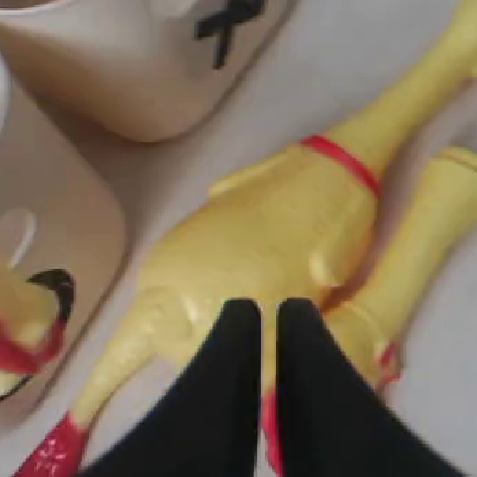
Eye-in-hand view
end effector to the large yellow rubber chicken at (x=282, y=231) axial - 6 in
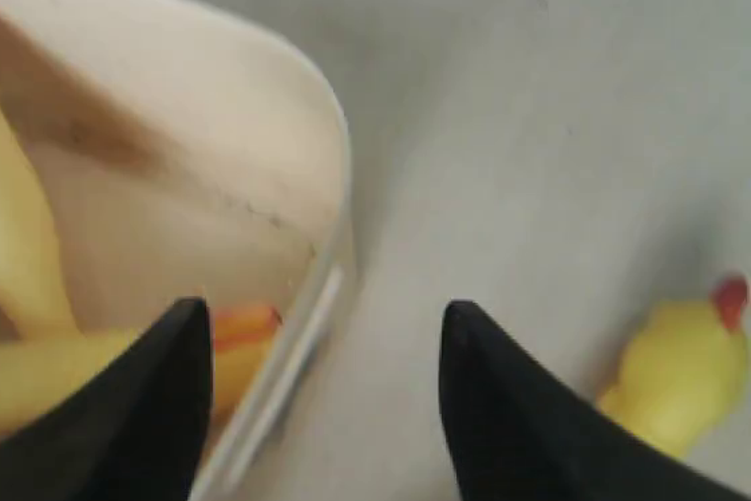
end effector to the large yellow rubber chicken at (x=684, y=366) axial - 3 in
